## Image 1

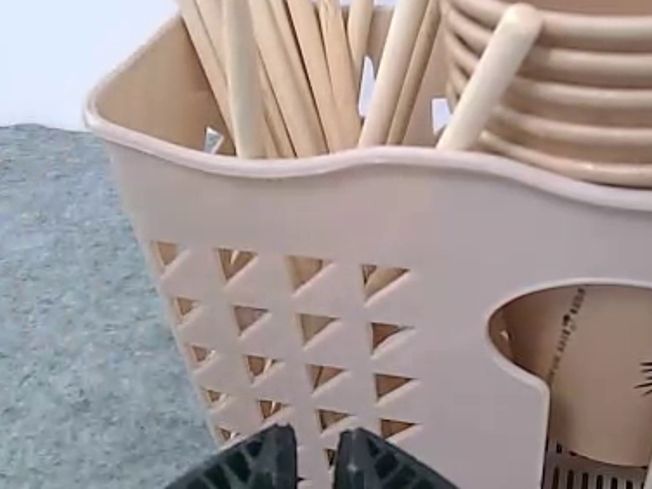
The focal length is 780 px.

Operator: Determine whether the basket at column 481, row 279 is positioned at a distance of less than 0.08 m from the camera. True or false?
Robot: False
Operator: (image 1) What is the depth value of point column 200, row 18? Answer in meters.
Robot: About 0.192 m
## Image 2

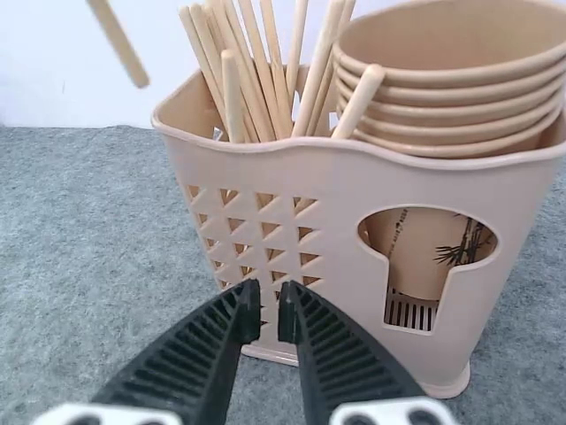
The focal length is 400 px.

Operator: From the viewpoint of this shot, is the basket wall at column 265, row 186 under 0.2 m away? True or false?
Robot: True
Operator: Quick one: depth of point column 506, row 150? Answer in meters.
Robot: About 0.126 m
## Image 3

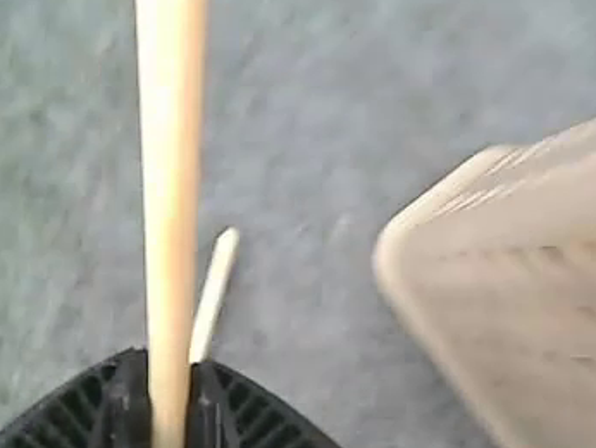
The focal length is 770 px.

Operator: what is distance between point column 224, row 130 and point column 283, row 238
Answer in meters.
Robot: About 0.046 m
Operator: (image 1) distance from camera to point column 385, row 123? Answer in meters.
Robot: About 0.184 m
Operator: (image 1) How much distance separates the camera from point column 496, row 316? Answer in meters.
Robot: About 0.163 m
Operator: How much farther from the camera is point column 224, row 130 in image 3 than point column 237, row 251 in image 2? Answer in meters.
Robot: 0.095 m
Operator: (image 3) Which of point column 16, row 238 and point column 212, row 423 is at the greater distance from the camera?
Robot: Point column 16, row 238
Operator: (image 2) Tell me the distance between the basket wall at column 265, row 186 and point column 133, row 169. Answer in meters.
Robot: About 0.319 m
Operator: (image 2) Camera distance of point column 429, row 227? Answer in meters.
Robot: About 0.156 m
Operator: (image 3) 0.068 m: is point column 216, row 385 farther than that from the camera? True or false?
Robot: True
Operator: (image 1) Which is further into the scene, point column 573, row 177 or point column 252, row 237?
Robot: Point column 252, row 237
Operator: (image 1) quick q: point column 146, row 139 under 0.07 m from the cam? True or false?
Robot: False
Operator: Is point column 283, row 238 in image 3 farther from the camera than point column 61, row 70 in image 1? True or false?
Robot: False
